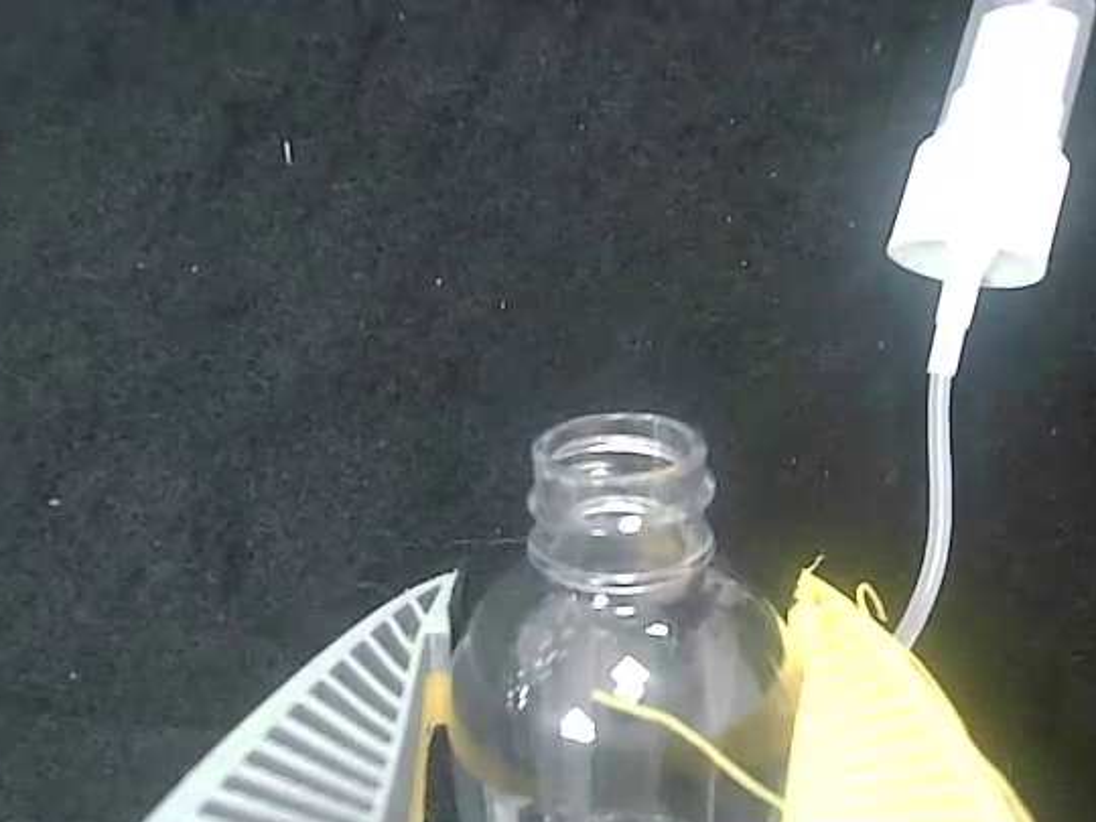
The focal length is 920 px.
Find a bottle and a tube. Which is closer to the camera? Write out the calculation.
Bottle: at (591, 816), depth: about 10.6 cm
Tube: at (922, 603), depth: about 15.8 cm
Compare the depths: 10.6 < 15.8
Closer to the camera: bottle
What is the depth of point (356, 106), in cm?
15.7
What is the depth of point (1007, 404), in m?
0.15
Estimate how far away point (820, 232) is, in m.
0.15
